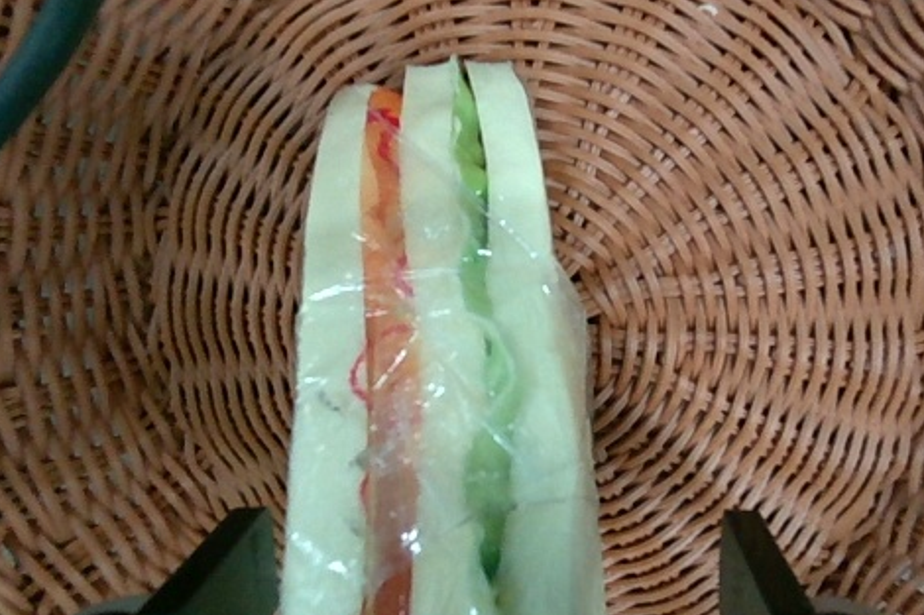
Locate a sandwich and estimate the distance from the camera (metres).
column 441, row 447, 0.127 metres
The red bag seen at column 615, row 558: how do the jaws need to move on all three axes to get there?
There isn't a red bag in this view.
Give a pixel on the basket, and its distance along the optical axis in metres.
column 869, row 189, 0.190 metres
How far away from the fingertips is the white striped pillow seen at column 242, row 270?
I can't find the white striped pillow in this picture.
